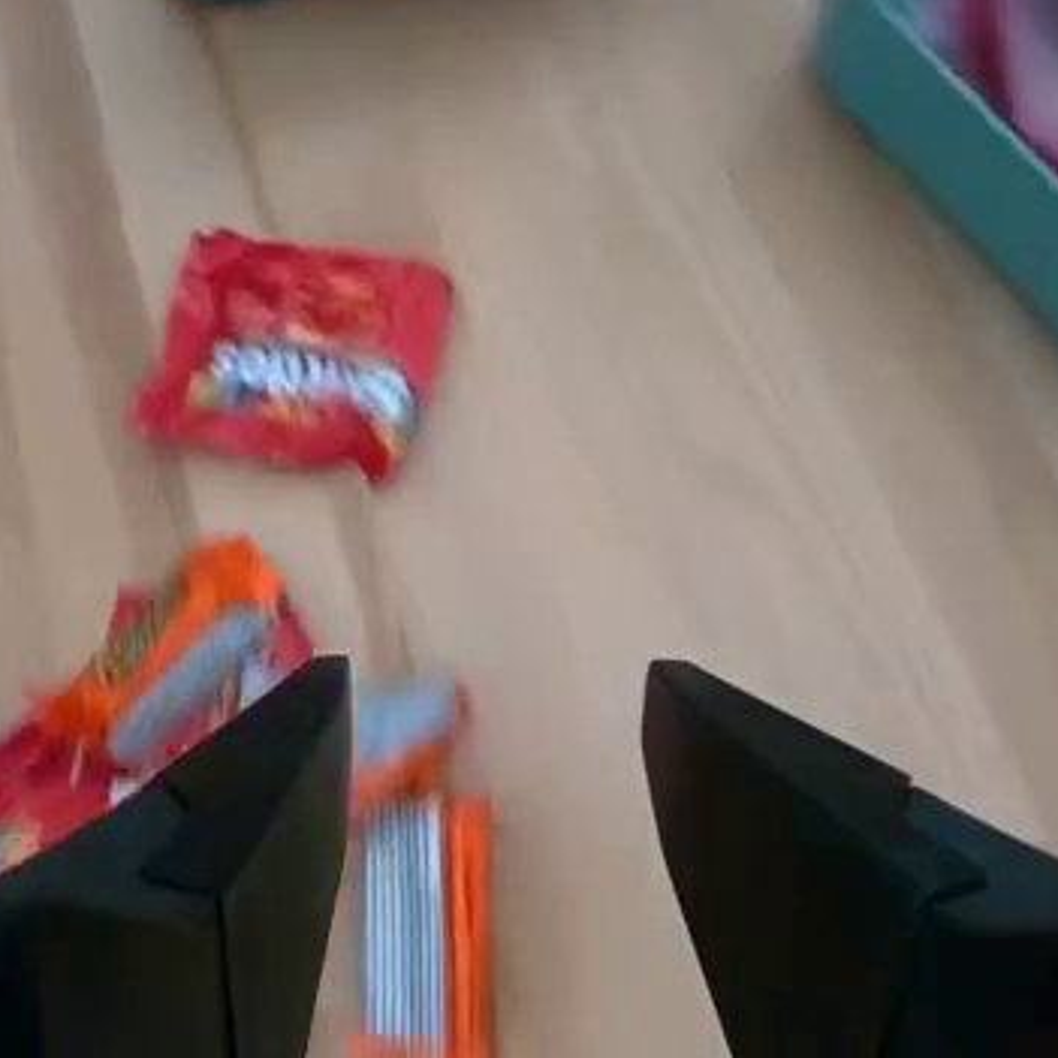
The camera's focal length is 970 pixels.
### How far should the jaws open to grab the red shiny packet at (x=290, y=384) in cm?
8.1 cm.

